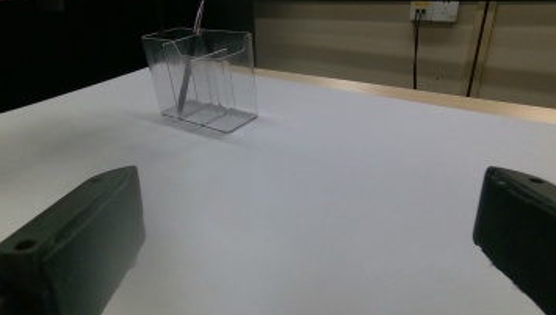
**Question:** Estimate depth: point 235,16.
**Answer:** ~126.3 centimetres.

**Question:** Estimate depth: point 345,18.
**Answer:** ~150.6 centimetres.

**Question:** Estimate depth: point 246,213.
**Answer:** ~26.4 centimetres.

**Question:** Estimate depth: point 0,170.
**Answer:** ~35.0 centimetres.

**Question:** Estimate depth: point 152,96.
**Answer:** ~51.7 centimetres.

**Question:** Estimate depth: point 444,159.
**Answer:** ~31.1 centimetres.

